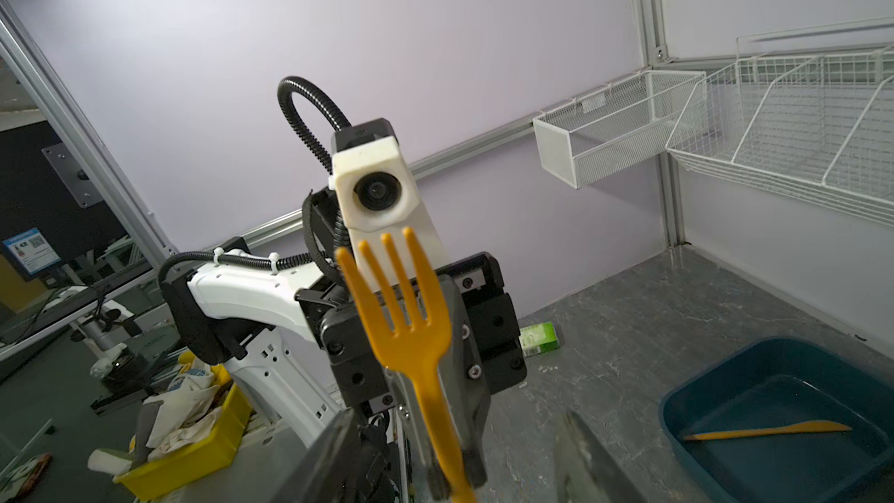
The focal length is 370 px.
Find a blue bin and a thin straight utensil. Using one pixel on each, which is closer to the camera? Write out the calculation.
Blue bin: pixel (812, 478), depth: about 42.9 cm
Thin straight utensil: pixel (765, 431), depth: about 48.3 cm
Depths: 42.9 < 48.3
Closer: blue bin
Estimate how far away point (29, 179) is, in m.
0.660
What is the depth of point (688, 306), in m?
0.710
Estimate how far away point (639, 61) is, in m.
0.773
